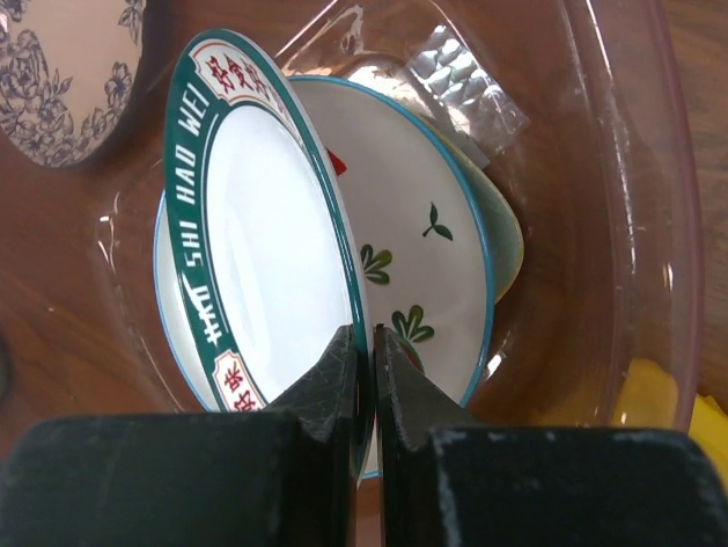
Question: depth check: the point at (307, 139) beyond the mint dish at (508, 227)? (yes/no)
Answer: no

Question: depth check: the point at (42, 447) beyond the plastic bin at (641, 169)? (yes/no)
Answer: no

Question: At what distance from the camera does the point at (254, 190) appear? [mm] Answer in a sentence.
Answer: From the lens, the point at (254, 190) is about 206 mm away.

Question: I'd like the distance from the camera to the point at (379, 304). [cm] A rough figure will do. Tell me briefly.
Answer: The depth of the point at (379, 304) is 23 cm.

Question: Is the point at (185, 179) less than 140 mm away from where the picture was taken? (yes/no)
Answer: no

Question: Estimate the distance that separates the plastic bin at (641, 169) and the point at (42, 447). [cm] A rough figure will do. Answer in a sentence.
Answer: Measured in 3D, the distance from the plastic bin at (641, 169) to the point at (42, 447) is 24 cm.

